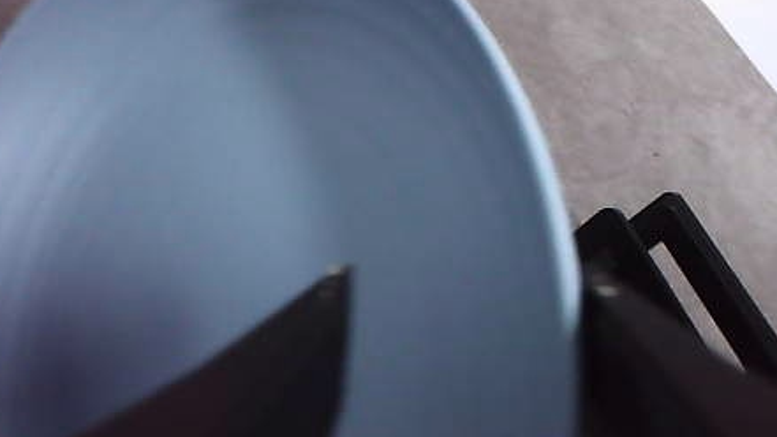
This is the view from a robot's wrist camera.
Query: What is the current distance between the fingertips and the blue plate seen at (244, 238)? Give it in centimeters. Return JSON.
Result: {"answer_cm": 8.9}
